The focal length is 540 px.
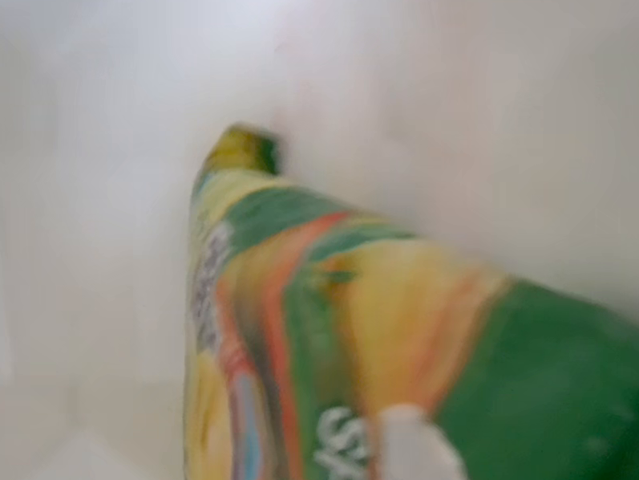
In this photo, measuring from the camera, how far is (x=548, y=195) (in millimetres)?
105

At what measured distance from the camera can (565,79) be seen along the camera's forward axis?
106mm

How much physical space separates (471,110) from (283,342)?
6.3cm

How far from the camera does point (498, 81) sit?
11.8 cm

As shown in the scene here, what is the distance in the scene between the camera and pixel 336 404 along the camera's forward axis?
0.302 feet

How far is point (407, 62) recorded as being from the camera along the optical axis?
5.55 inches

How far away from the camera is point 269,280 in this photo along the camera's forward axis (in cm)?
11.3

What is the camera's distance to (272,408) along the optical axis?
4.13 inches

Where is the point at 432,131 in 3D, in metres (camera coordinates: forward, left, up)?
(0.131, -0.027, 0.022)

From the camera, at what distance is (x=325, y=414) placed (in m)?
0.094

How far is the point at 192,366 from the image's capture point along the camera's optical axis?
14.5cm

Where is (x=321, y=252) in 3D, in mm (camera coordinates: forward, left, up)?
(107, -1, -3)

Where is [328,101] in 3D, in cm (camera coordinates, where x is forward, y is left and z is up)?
(16.4, -0.3, 3.4)

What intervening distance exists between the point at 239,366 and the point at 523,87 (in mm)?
80
